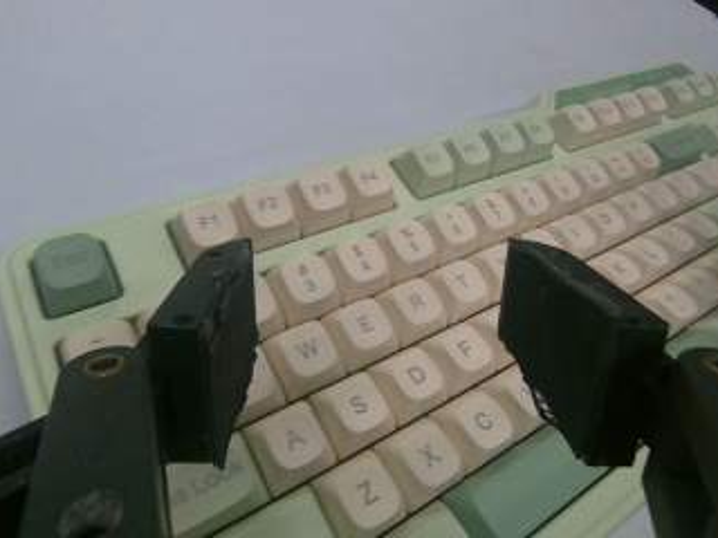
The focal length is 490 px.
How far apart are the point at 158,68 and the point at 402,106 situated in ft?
0.414

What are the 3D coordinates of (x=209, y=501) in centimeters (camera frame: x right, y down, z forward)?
(-3.2, 5.0, 10.3)

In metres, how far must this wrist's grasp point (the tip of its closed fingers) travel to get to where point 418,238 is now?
0.049

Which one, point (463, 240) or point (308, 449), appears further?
point (463, 240)

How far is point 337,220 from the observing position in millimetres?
159

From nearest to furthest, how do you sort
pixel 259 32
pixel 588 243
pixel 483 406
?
1. pixel 483 406
2. pixel 588 243
3. pixel 259 32

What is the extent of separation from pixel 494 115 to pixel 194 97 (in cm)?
16.3

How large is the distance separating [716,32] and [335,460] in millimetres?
511

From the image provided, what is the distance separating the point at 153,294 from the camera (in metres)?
0.131

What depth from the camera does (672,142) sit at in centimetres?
23.1

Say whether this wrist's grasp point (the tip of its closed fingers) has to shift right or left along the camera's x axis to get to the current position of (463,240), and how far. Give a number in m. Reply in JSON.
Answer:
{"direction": "right", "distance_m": 0.031}

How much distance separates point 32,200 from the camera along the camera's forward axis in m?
0.173

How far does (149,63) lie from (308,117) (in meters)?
0.084

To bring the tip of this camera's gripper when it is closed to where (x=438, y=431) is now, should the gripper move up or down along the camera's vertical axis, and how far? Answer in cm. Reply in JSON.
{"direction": "down", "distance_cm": 4.0}

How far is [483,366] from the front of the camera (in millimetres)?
142

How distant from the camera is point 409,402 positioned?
129mm

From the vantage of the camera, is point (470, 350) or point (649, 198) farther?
point (649, 198)

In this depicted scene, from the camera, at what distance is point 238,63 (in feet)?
0.824

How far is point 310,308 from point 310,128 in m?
0.126

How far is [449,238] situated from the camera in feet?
0.529

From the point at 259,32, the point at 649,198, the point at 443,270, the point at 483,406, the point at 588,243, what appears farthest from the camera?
the point at 259,32

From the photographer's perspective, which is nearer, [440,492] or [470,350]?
[440,492]

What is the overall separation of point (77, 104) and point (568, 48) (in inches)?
12.56

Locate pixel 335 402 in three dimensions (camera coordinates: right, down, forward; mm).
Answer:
(-6, 34, 123)

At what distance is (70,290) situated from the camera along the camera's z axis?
0.118 m

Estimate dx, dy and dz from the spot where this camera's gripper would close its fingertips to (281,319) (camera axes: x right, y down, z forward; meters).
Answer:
(-0.024, 0.012, 0.021)

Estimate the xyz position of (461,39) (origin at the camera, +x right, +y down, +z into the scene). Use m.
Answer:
(0.067, -0.151, 0.323)
